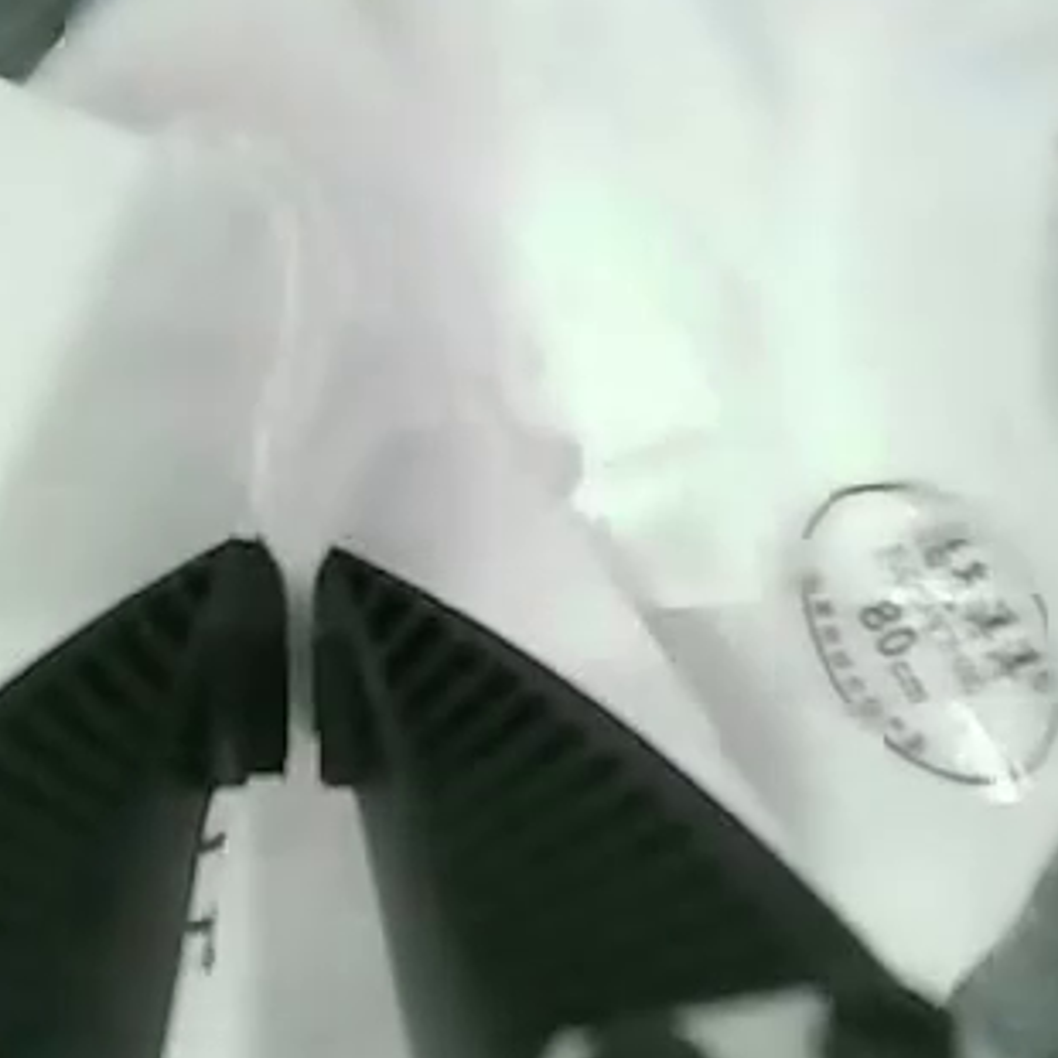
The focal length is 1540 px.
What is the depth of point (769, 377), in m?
0.15
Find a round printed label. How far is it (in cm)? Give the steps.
Pixel: (926, 626)
Edge pixels: (816, 513), (1045, 757)
Size in pixels = sqrt((1045 - 816)^2 + (757 - 513)^2) = 335 px
True size: about 3.4 cm
Distance from the camera = focal length * true size / size in pixels = 1540 * 3.4 / 335 = 15.6 cm
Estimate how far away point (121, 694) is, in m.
0.11
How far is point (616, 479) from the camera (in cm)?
14.3
